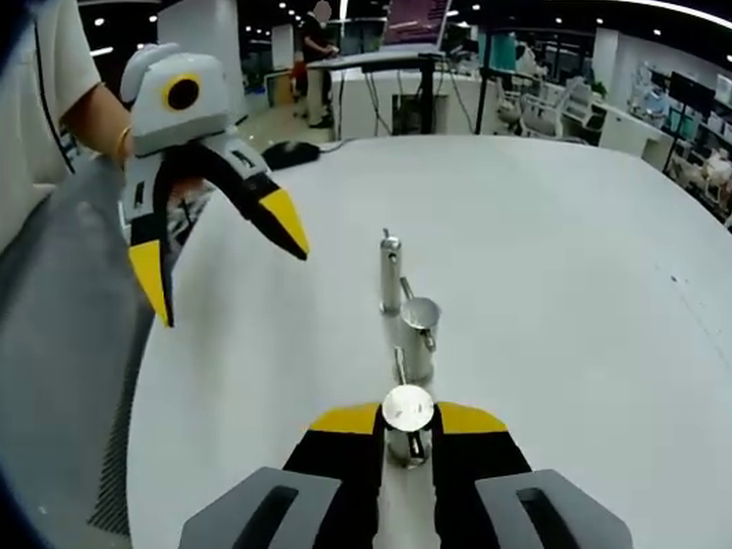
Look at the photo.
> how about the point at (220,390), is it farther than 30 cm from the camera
Nope.
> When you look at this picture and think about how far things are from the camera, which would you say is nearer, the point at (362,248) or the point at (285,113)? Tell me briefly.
The point at (362,248) is nearer the lens.
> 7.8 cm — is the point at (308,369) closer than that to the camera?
Nope.
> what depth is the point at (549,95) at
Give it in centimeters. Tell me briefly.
The point at (549,95) sits about 264.5 cm away.
